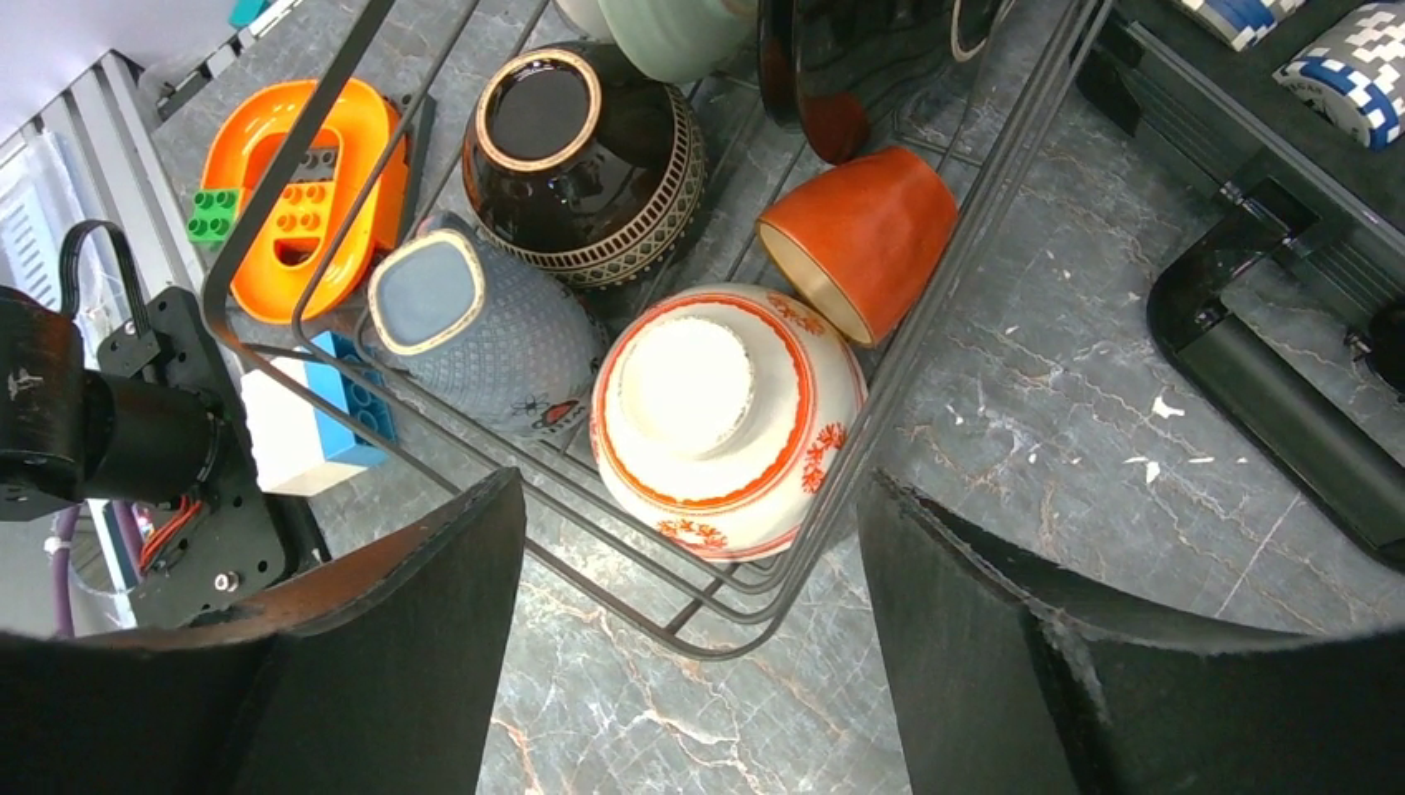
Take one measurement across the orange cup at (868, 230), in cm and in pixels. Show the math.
Physical size ≈ 6.3 cm
Edge pixels: (803, 296), (930, 169)
Size in pixels = √((930 − 803)² + (296 − 169)²) = 180 px
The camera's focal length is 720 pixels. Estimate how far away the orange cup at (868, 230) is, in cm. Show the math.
Distance = focal length × physical size / size in pixels = 720 × 6.3 / 180 = 25.2 cm
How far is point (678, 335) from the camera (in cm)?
24.7
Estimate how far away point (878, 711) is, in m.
0.281
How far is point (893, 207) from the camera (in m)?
0.249
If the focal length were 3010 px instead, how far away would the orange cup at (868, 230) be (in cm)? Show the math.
Distance = focal length × physical size / size in pixels = 3010 × 6.3 / 180 = 105.3 cm
